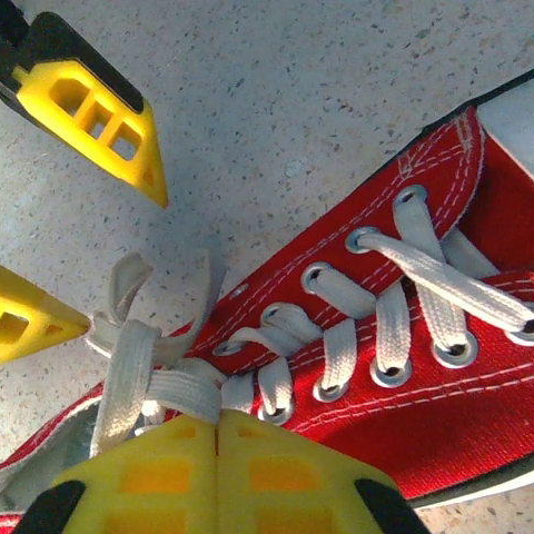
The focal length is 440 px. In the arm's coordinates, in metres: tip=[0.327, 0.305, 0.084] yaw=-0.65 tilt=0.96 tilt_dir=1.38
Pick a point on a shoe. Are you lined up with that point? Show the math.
Shoe: pixel (476, 438)
Where the gripper would land, going straight down: (331, 433)
Offset right in the image ≈ 0.045 m
Offset up in the image ≈ -0.002 m
Image right, in the arm's axes = (cos(yaw), sin(yaw)) = (cos(-0.65), sin(-0.65)) = (0.796, -0.605)
Image up, in the arm's axes = (-sin(yaw), cos(yaw)) = (0.605, 0.796)
Move = offset right × image right + offset up × image up = 0.045 × (0.796, -0.605) + (-0.002) × (0.605, 0.796) = (0.035, -0.029) m
New position = tip + move = (0.327, 0.305) + (0.035, -0.029) = (0.362, 0.276) m
Length of the move = √(0.035² + (-0.029)²) = 0.045 m
Lined up (within 0.02 m)? 0.045 ≥ 0.02, so no
